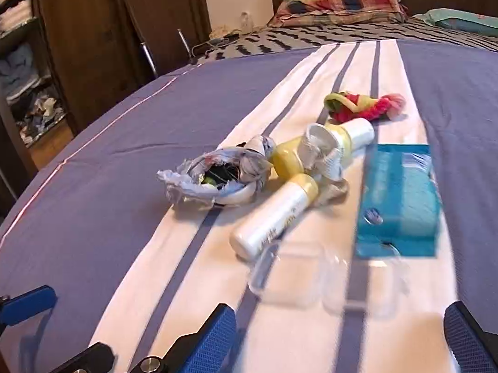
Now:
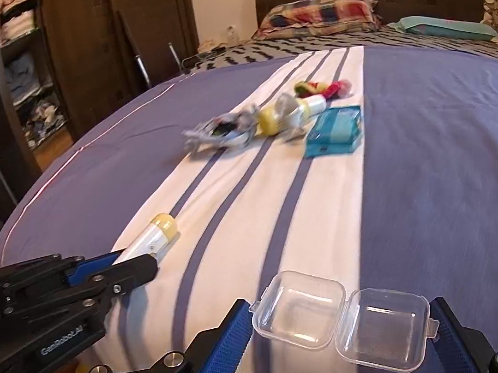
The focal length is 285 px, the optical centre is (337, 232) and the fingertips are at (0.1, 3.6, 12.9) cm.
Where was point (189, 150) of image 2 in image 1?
[172, 201]
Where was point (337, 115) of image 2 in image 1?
[403, 170]
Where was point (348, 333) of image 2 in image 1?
out of view
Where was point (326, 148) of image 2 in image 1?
[393, 243]
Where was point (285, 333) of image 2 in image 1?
out of view
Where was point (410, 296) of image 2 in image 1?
out of view
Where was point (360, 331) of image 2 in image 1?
out of view
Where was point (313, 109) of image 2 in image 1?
[356, 142]
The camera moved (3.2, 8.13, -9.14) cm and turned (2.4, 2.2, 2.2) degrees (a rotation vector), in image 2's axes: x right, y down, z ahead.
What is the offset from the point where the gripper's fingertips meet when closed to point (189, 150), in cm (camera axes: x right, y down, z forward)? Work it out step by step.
In image 1: (172, 201)
Lens distortion: too large to triangulate
Depth by eye ≈ 28.5 cm
Right of the camera ≈ -16.9 cm
Down from the camera ≈ -9.3 cm
From the fingertips = (right, down, depth) − fingertips = (-16.9, -9.3, 28.5) − (0.1, 3.6, 12.9) = (-17.0, -12.9, 15.6) cm
Would closing now pinch that exact spot? no
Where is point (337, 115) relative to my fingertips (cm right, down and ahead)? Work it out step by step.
In image 1: (403, 170)
Lens distortion: too large to triangulate
Depth by eye ≈ 26.2 cm
Right of the camera ≈ 0.0 cm
Down from the camera ≈ -11.5 cm
From the fingertips = (right, down, depth) − fingertips = (0.0, -11.5, 26.2) − (0.1, 3.6, 12.9) = (-0.1, -15.1, 13.3) cm
Would closing now pinch that exact spot? no
